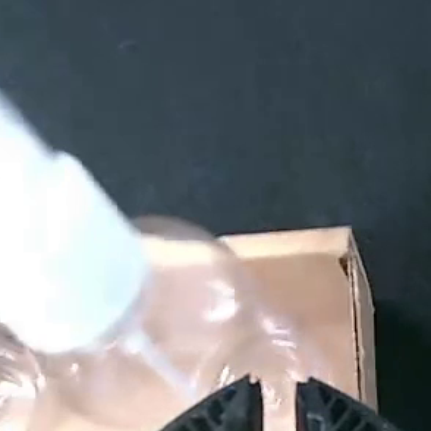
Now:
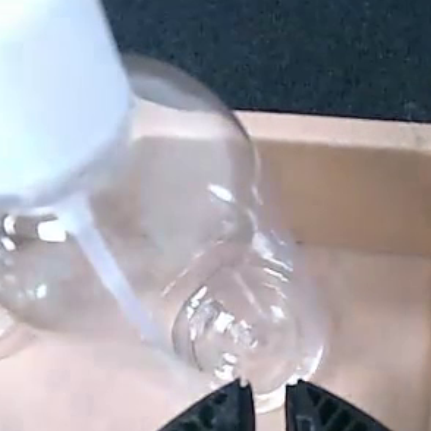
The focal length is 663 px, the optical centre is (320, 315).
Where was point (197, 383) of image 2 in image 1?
out of view
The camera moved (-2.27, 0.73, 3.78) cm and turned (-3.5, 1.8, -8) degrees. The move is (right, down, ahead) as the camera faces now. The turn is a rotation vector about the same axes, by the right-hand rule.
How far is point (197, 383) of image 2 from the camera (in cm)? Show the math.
Same point in image 1: out of view, so can't triangulate
Depth ≈ 17.3 cm
